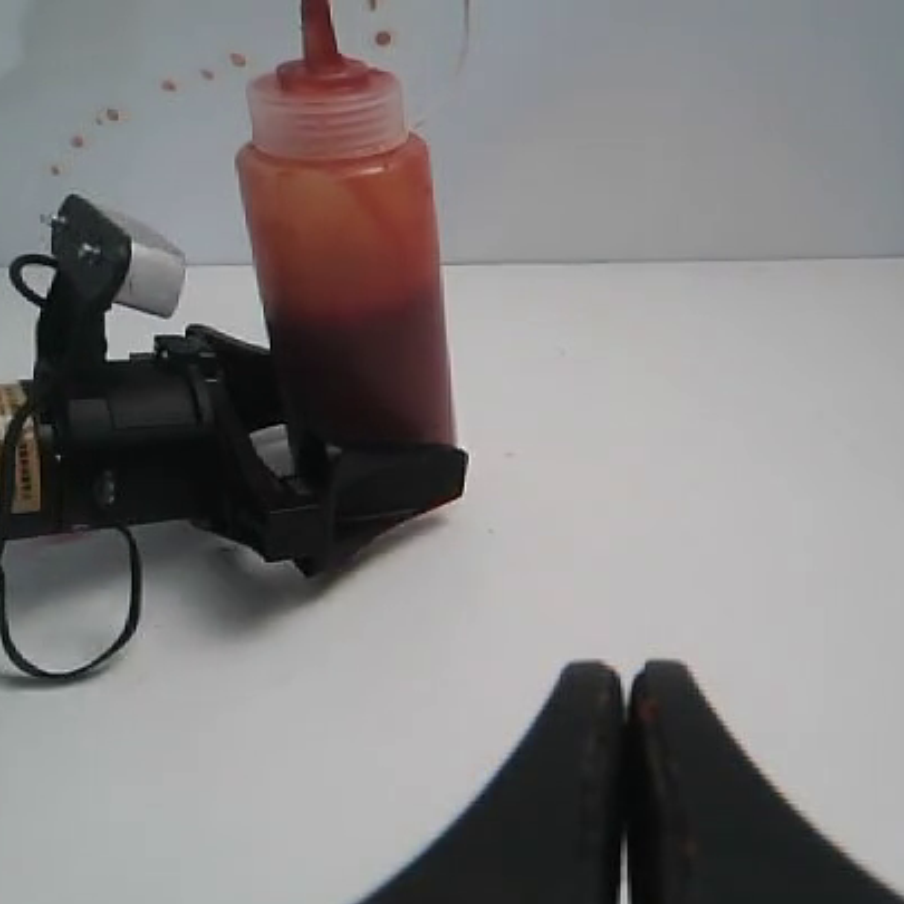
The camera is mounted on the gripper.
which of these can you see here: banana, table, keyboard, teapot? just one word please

table

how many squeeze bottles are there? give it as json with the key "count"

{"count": 1}

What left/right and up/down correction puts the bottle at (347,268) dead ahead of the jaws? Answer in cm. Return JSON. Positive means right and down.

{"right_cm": -9.9, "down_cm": -0.5}

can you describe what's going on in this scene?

A black robot gripper reaching in from the left is holding a clear squeeze bottle with red sauce or liquid in it, on a white surface. There are reddish drops splattered on the pale wall behind it. At the bottom, the two dark fingers of another gripper are closed together with nothing between them.

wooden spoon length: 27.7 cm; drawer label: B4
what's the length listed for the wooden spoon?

The wooden spoon is listed as 27.7 cm long.

